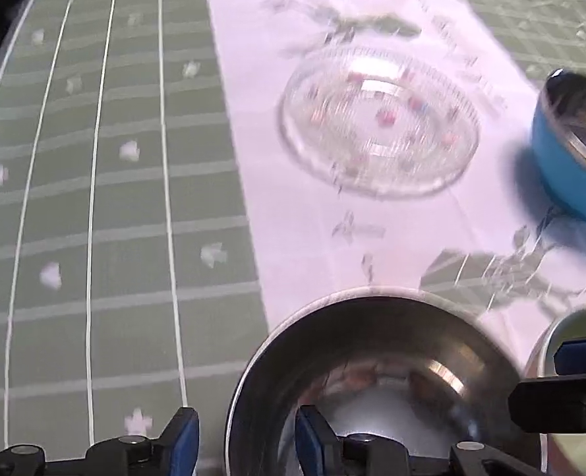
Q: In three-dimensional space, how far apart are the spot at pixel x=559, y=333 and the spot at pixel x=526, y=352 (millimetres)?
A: Roughly 47 mm in a straight line.
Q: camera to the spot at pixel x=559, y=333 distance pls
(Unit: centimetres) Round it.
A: Around 23 cm.
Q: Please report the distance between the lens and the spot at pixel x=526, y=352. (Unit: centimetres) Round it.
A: The spot at pixel x=526, y=352 sits about 27 cm away.
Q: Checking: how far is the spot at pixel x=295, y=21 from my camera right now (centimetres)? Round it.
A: 45 cm, roughly.
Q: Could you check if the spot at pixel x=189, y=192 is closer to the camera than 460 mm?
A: Yep.
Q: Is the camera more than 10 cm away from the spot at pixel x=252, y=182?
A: Yep.
